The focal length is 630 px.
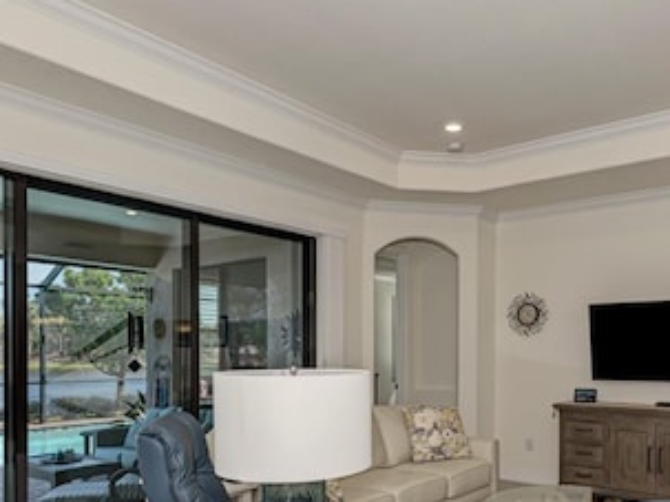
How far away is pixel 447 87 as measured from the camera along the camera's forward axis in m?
4.05

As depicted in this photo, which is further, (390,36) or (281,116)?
(281,116)

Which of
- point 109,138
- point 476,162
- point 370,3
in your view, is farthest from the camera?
point 476,162

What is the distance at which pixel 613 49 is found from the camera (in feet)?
11.3

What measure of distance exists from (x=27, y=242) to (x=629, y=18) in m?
3.54

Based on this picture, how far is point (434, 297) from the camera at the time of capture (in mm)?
6994

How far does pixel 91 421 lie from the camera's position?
171 inches

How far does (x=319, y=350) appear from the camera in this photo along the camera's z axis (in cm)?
553

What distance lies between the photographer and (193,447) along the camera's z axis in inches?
102

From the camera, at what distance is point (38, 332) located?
4051 millimetres

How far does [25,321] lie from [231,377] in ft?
8.84

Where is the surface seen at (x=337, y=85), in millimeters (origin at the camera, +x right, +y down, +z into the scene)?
(46, -1002, 4132)

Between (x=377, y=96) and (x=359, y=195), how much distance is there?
1.54m

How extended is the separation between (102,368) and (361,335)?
7.41 ft

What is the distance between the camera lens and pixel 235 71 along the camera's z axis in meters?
4.04

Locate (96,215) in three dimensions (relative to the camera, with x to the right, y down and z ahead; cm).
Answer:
(-153, -20, 446)

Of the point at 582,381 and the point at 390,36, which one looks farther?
the point at 582,381

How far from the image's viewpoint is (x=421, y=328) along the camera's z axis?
710 centimetres

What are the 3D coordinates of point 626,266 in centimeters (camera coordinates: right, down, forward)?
(261, 14, 536)

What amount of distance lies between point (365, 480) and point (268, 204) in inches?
90.3

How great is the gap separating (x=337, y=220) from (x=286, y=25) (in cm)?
241

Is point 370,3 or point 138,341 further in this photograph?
point 138,341

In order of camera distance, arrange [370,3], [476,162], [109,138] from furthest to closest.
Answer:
[476,162] → [109,138] → [370,3]
